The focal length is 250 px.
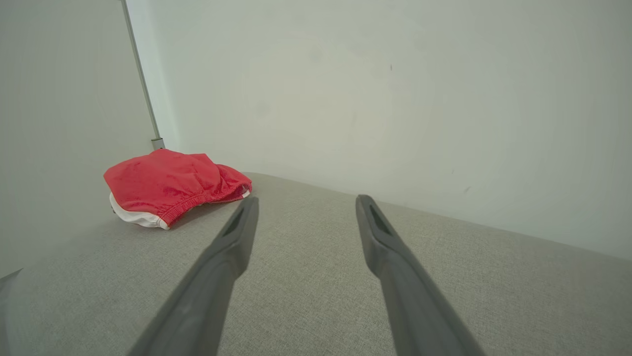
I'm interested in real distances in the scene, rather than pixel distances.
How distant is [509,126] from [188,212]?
621mm

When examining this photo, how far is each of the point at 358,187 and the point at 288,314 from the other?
0.48 meters

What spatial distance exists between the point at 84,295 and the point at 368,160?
587 mm

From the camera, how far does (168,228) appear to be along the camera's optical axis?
0.39 metres

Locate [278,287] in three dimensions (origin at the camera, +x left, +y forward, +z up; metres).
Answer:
(0.042, 0.263, -0.122)

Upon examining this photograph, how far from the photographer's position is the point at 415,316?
5.8 cm

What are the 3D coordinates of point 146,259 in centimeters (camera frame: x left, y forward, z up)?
(23.9, 33.0, -11.5)

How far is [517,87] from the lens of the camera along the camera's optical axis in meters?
0.43

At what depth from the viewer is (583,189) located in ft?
1.35

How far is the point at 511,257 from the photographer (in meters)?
0.29

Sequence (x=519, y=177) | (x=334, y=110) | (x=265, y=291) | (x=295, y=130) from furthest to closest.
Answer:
(x=295, y=130) → (x=334, y=110) → (x=519, y=177) → (x=265, y=291)

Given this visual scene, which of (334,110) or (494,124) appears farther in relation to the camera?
(334,110)

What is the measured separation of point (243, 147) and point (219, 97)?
194mm

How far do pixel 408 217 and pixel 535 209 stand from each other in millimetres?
288

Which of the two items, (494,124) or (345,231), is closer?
(345,231)

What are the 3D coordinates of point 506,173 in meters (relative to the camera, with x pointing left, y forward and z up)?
(-0.379, 0.474, 0.009)

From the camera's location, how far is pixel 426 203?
0.58 m

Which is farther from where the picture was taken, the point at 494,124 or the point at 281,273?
the point at 494,124

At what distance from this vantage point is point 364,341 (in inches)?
7.92

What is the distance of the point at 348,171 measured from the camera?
2.216 ft

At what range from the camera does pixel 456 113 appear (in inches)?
19.64

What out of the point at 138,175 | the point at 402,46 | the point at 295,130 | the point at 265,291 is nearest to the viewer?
the point at 265,291

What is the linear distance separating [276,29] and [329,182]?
44.1cm
